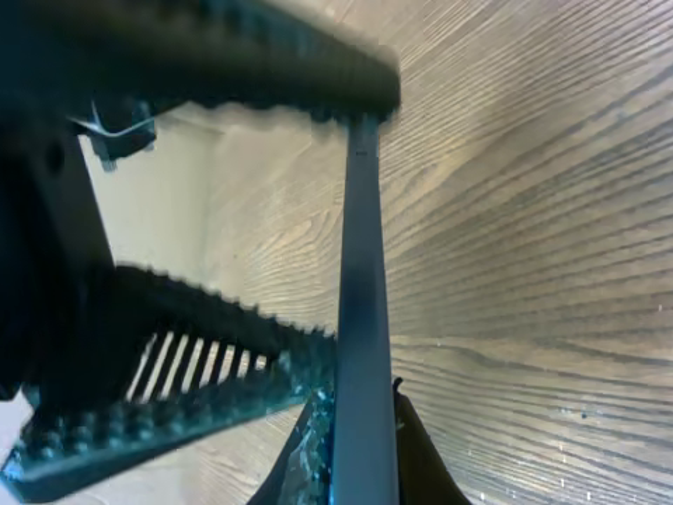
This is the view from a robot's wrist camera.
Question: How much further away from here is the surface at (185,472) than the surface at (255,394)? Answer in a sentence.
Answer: The surface at (185,472) is farther by 69.1 cm.

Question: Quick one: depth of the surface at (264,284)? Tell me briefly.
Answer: Roughly 58.5 cm from the viewpoint.

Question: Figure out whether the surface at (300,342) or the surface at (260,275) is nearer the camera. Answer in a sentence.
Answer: The surface at (300,342) is closer.

